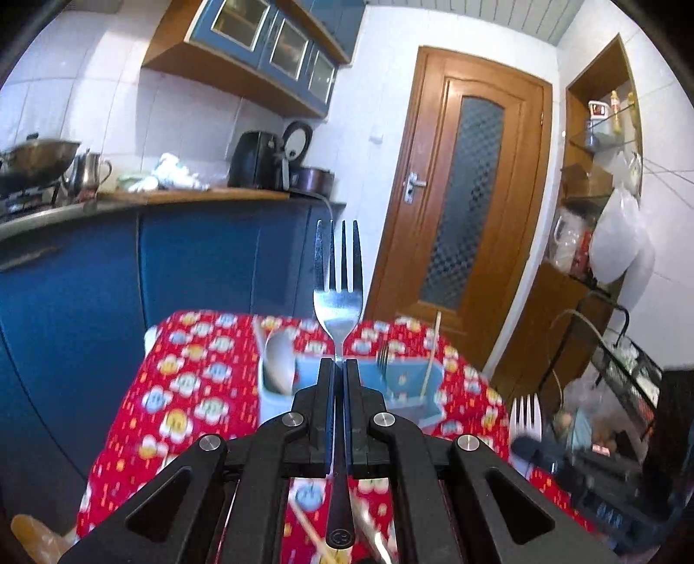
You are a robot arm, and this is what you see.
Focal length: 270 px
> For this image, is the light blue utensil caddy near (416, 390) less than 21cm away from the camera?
No
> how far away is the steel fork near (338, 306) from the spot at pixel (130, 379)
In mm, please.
About 686mm
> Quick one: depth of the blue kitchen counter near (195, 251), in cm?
About 64.3cm
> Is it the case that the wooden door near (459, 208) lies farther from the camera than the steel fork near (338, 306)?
Yes
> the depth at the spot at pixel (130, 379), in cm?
About 50.9cm
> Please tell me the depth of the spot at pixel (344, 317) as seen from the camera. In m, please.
About 0.140m
